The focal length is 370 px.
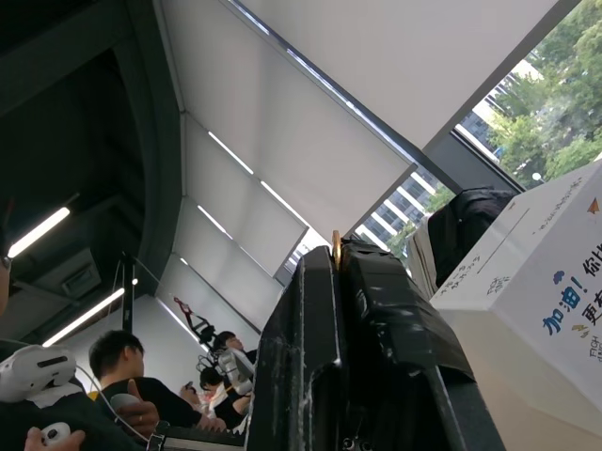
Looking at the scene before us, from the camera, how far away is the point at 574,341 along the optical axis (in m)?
0.234

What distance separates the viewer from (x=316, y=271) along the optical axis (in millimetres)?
78

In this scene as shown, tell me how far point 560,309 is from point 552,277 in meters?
0.021

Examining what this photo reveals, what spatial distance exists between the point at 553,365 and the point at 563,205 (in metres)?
0.113

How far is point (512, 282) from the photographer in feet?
0.809

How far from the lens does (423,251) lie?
1.010 meters

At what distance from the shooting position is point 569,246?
0.815ft

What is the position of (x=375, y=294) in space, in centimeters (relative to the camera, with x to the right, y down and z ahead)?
(1.4, 1.2, 6.7)

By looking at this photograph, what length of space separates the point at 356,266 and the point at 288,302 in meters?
0.016

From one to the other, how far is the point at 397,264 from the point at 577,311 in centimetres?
23.1

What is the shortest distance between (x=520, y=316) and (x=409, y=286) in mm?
217

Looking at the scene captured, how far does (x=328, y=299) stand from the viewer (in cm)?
6.9

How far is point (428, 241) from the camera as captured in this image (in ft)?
3.244

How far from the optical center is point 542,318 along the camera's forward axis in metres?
0.240

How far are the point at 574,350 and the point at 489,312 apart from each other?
54 millimetres

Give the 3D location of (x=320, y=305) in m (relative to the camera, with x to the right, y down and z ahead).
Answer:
(0.005, 0.014, 0.067)

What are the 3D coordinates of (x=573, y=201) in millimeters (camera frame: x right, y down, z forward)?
(196, -18, 260)

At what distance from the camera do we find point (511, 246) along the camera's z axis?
0.947 feet
